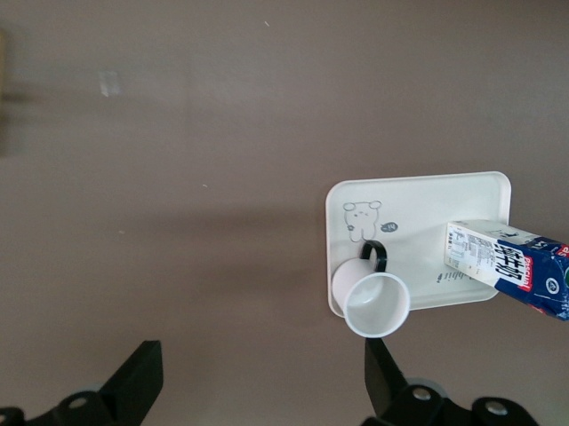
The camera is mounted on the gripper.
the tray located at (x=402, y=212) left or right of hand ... right
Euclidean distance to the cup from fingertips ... 428 millimeters
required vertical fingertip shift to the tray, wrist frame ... up: 36 millimeters
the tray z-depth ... 537 millimeters
